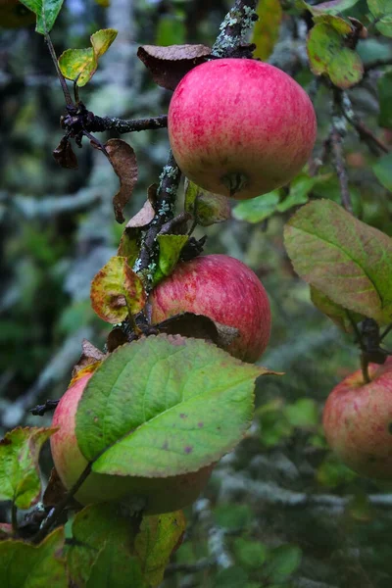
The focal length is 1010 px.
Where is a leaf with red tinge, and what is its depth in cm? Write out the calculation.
Position in the image: (164, 407)
Opposite edges: (77, 434), (268, 371)
Span in pixels = √((268 − 77)² + (434 − 371)²) = 201 px
True span ≈ 8.3 cm
Distance from the camera = focal length × true span / span in pixels = 1010 × 8.3 / 201 = 41.7 cm
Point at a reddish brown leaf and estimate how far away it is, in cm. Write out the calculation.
Position in the image: (123, 172)
Opposite edges: (121, 139), (123, 220)
Span in pixels = √((123 − 121)² + (220 − 139)²) = 81 px
True span ≈ 3.9 cm
Distance from the camera = focal length × true span / span in pixels = 1010 × 3.9 / 81 = 48.6 cm
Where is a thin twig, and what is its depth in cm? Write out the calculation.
Position in the image: (127, 123)
Opposite edges: (88, 126), (167, 122)
Span in pixels = √((167 − 88)² + (126 − 122)²) = 79 px
True span ≈ 3.8 cm
Distance from the camera = focal length × true span / span in pixels = 1010 × 3.8 / 79 = 48.6 cm
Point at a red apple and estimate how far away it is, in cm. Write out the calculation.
Position in the image: (113, 483)
Opposite edges: (52, 424), (181, 507)
Span in pixels = √((181 − 52)² + (507 − 424)²) = 153 px
True span ≈ 6.5 cm
Distance from the camera = focal length × true span / span in pixels = 1010 × 6.5 / 153 = 42.9 cm
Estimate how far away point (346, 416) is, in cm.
56.6
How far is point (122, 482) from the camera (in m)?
0.418
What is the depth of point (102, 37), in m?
0.487
